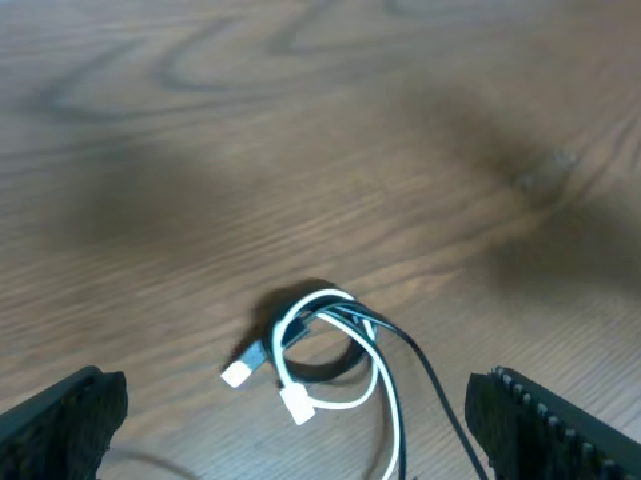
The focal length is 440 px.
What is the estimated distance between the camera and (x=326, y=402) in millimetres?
293

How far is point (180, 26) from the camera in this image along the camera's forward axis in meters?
0.357

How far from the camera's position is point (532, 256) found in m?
0.382

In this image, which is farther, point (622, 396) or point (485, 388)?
point (622, 396)

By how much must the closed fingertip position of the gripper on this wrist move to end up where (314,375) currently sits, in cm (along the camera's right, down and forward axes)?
(0.1, 5.9, 20.1)

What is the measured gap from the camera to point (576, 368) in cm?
35.8

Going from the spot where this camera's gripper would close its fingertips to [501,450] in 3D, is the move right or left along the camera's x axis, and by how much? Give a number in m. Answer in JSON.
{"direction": "right", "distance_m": 0.039}

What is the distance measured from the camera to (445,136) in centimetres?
39.9

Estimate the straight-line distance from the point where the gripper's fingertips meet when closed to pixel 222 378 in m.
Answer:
0.201

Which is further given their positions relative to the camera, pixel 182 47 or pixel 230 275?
pixel 182 47

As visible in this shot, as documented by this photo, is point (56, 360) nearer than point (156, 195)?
Yes

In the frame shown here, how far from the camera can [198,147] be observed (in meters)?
0.327

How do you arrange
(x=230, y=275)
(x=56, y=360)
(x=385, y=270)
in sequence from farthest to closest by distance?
(x=385, y=270)
(x=230, y=275)
(x=56, y=360)

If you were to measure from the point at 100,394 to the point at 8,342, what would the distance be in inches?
8.92

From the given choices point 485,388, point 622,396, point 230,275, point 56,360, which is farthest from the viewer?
point 622,396

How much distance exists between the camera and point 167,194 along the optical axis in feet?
1.011

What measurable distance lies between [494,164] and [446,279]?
0.423 feet

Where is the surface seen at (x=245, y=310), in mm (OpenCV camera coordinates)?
(-52, 48, 297)

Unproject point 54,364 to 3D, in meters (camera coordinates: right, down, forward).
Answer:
(-0.162, 0.076, 0.254)

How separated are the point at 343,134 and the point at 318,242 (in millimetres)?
101

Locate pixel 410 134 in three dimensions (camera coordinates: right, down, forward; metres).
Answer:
(0.079, -0.094, 0.389)

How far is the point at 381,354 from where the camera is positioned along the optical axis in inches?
12.14

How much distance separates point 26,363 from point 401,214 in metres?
0.282

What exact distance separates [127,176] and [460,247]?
26.5 cm

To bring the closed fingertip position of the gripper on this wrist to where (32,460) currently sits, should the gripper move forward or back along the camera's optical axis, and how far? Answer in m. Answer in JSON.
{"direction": "back", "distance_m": 0.035}

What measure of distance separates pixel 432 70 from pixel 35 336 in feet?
1.298

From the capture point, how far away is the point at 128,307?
0.276 metres
